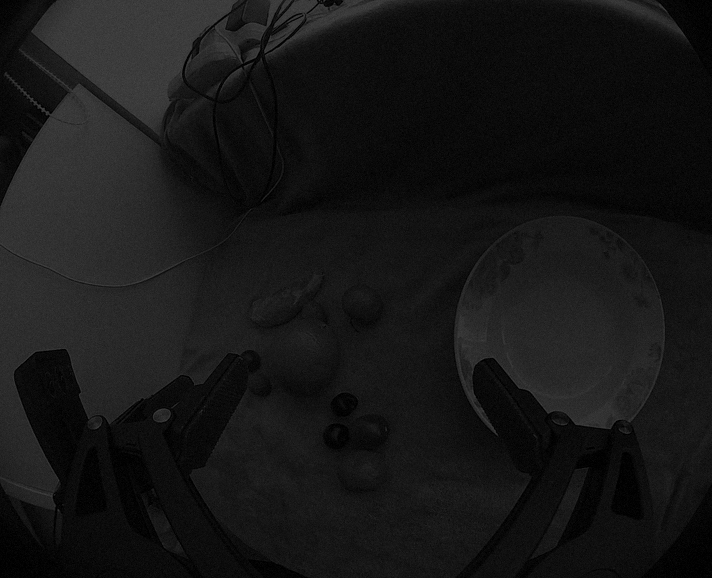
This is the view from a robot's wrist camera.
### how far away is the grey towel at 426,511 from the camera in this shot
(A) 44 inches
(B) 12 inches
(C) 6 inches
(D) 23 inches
C

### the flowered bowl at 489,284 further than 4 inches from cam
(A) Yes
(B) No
A

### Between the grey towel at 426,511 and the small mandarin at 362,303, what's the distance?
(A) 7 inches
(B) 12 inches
A

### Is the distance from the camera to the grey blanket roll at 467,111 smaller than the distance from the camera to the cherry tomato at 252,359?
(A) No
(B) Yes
B

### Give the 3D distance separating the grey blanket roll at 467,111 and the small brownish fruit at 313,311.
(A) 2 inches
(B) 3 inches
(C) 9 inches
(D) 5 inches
C

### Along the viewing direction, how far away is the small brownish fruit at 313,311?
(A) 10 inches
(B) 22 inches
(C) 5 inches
A

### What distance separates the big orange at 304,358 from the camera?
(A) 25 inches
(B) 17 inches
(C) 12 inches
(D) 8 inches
D

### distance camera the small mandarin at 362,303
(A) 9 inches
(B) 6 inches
A

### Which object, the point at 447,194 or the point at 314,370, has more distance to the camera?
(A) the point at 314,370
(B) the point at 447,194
B

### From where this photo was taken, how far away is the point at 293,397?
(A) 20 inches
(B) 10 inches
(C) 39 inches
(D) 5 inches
B

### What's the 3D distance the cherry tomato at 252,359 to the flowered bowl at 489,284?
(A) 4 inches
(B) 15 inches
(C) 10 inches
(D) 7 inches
C

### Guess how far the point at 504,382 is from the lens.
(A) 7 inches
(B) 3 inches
B

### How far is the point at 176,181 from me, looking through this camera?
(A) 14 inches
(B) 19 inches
A

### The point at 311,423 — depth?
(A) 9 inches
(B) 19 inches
A

